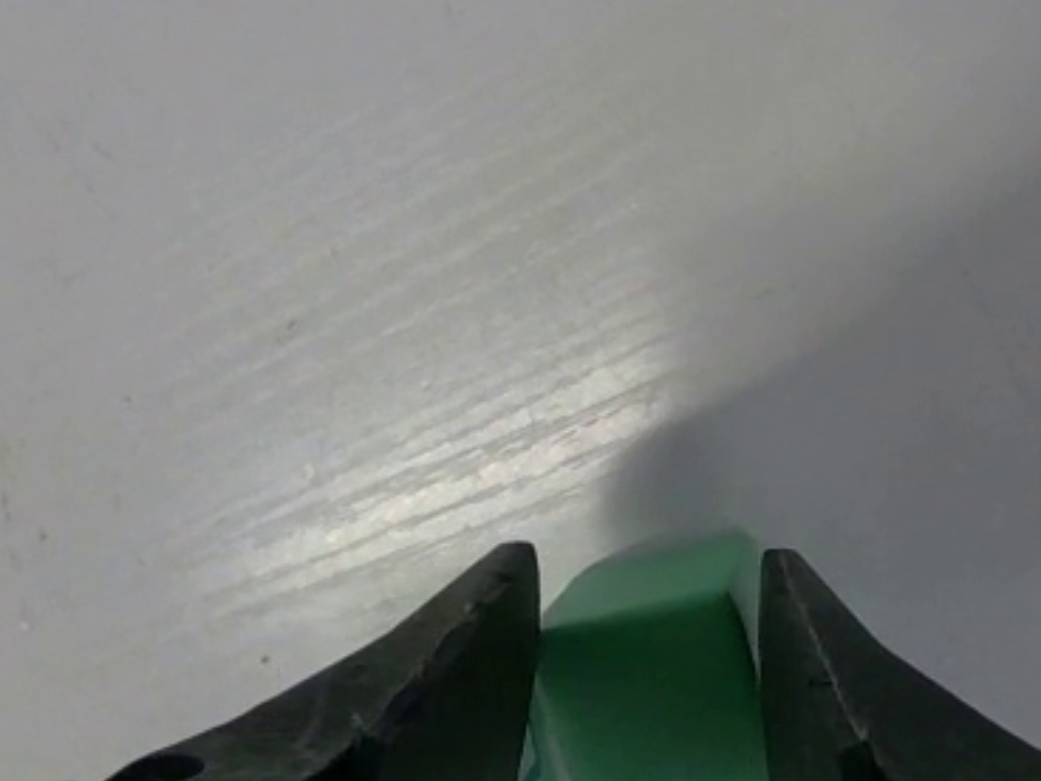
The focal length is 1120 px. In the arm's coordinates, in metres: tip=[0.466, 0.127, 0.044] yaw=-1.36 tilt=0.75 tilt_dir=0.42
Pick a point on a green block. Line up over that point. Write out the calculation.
Green block: at (646, 680)
Where the gripper would land: (667, 550)
Offset right in the picture ≈ 0.000 m
Offset up in the picture ≈ -0.015 m
Picture right, in the arm's axes = (cos(yaw), sin(yaw)) = (cos(-1.36), sin(-1.36)) = (0.209, -0.978)
Picture up, in the arm's axes = (-sin(yaw), cos(yaw)) = (0.978, 0.209)
Move = offset right · picture right + offset up · picture up = 0.000 · (0.209, -0.978) + (-0.015) · (0.978, 0.209) = (-0.015, -0.003) m
New position = tip + move = (0.466, 0.127) + (-0.015, -0.003) = (0.451, 0.124) m
Distance to move = √((-0.015)² + (-0.003)²) = 0.015 m
Lined up before moving (within 0.02 m)? 0.015 < 0.02, so yes
